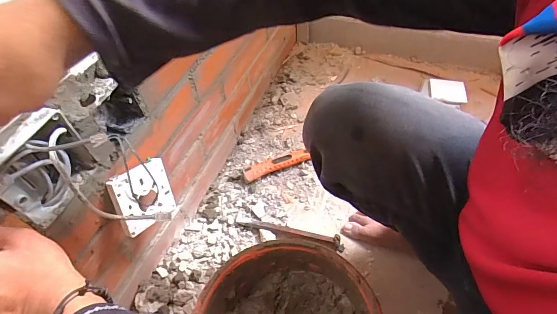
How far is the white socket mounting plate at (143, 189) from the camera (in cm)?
50.0
